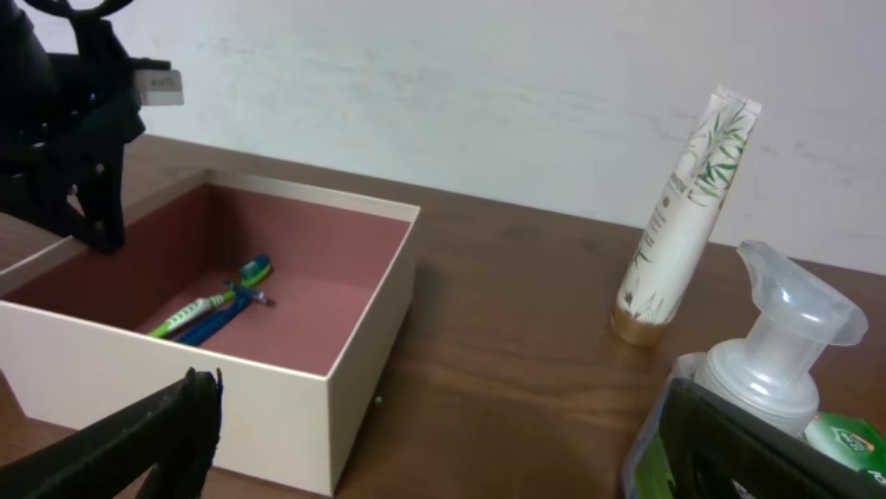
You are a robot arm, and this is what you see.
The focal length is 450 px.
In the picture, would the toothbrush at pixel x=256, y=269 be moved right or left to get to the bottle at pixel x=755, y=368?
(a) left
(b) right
b
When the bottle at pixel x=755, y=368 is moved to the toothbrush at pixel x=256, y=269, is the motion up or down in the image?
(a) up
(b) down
a
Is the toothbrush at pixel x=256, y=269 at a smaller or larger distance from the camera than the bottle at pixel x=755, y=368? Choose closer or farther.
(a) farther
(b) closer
a
